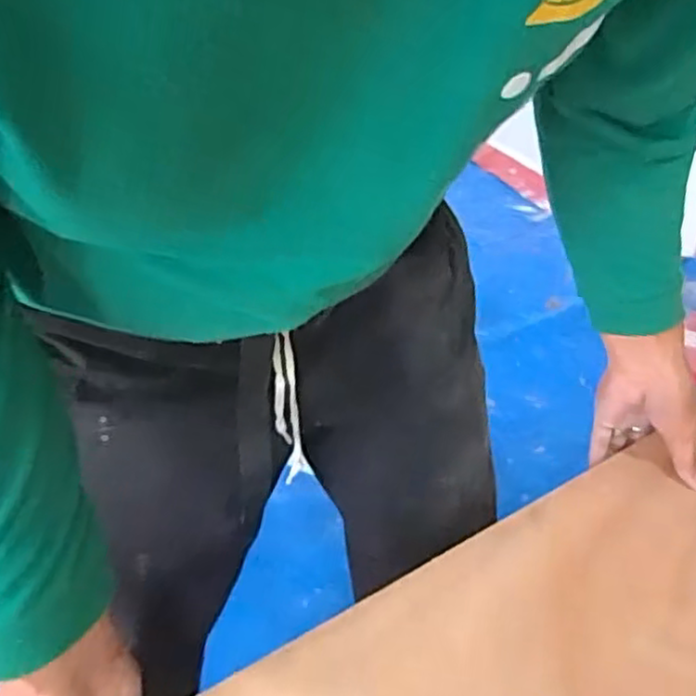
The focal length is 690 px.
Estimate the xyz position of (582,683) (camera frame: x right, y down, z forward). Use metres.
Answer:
(0.171, 0.240, 0.486)

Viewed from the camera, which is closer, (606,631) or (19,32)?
(19,32)

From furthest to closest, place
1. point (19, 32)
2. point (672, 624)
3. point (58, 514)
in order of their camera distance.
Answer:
1. point (672, 624)
2. point (58, 514)
3. point (19, 32)

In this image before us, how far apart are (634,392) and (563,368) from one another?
3.702ft

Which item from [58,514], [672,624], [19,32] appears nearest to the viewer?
[19,32]

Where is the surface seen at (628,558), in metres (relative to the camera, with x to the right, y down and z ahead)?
(0.236, 0.175, 0.551)

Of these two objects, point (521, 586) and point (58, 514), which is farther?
point (521, 586)

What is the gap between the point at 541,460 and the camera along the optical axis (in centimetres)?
153.1

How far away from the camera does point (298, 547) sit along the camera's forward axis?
130.1 cm

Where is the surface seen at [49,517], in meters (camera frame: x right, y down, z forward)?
(-0.160, 0.092, 0.426)

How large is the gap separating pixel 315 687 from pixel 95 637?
0.153 m

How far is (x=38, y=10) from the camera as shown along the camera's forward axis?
18.1 centimetres

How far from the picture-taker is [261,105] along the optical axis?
24.2cm

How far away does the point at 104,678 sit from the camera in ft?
1.570

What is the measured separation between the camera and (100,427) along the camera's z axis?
0.554 meters

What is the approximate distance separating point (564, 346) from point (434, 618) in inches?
49.56

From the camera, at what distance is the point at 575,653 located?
19.82 inches

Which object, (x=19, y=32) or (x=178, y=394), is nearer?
(x=19, y=32)

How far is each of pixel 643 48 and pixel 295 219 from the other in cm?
20.0

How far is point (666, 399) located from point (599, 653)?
20.7 cm

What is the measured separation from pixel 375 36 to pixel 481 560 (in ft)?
1.512

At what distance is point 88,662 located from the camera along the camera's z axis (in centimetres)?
46.9

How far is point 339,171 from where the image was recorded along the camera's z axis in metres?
0.291
